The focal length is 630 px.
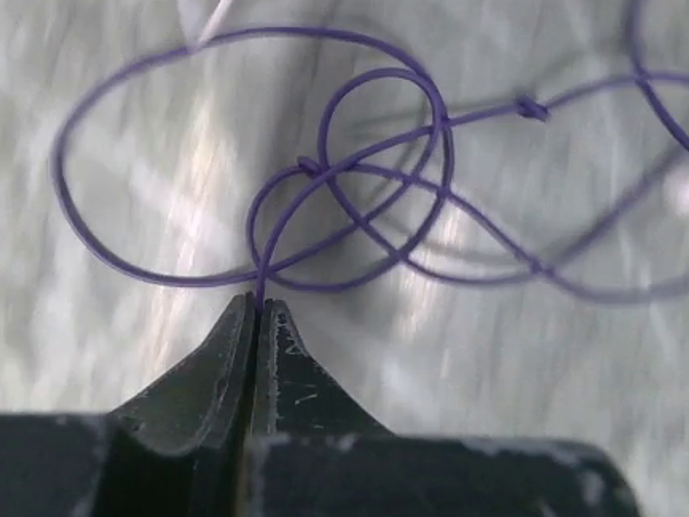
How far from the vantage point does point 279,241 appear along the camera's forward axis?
5.94 inches

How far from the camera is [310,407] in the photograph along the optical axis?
0.271 feet

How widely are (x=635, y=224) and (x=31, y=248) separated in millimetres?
147

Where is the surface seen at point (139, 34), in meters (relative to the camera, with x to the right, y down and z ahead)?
(-0.045, -0.050, 0.133)

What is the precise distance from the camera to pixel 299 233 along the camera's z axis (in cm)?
15.0

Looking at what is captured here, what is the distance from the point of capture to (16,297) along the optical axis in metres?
0.155

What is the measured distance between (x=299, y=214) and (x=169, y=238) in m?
0.032

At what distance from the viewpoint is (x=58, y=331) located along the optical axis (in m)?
0.159

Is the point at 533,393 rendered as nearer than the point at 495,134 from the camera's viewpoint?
No

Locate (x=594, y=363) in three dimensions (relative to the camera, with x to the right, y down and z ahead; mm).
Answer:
(63, 26, 165)

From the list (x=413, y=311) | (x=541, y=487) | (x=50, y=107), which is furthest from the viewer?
(x=413, y=311)

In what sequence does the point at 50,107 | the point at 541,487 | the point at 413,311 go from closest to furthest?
1. the point at 541,487
2. the point at 50,107
3. the point at 413,311

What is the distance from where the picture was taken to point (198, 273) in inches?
6.04

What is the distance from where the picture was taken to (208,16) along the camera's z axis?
0.132m

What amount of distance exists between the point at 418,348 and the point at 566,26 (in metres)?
0.082

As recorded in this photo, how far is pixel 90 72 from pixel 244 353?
77 millimetres

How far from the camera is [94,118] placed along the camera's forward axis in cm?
13.9

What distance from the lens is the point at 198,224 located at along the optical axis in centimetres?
14.9

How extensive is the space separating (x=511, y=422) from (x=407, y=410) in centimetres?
2.8

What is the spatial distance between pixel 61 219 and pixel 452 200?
95 mm

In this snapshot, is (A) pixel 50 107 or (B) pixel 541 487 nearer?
(B) pixel 541 487

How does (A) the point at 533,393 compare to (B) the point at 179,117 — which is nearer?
(B) the point at 179,117

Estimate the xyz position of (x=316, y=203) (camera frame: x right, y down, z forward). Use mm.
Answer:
(-7, -13, 148)
